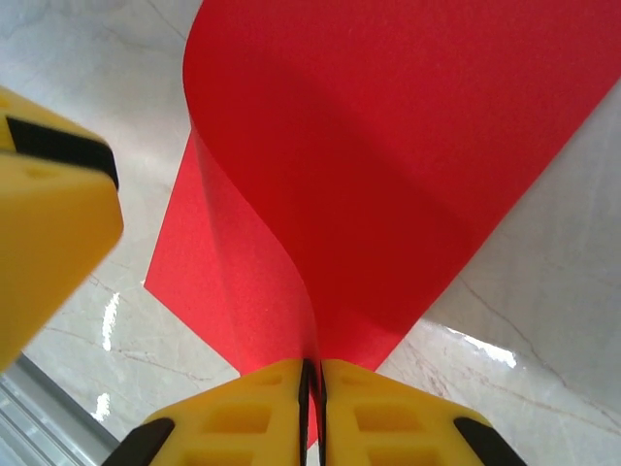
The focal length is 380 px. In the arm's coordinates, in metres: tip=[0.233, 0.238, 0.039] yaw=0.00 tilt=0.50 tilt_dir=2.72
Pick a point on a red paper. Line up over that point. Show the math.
Red paper: pixel (370, 135)
Spot straight below the gripper: (351, 328)
Error right in the image: about 0.005 m
Error up in the image: about 0.056 m
Image right, in the arm's axes = (cos(yaw), sin(yaw)) = (cos(0.00), sin(0.00)) = (1.000, 0.000)
Image up, in the arm's axes = (-sin(yaw), cos(yaw)) = (0.000, 1.000)
Move = error right * image right + error up * image up = 0.005 * (1.000, 0.000) + 0.056 * (0.000, 1.000) = (0.005, 0.056) m
New position = tip + move = (0.233, 0.238) + (0.005, 0.056) = (0.238, 0.294) m
Distance to move = sqrt(0.005^2 + 0.056^2) = 0.056 m
Lined up before the move (within 0.02 m)? 0.056 >= 0.02, so no
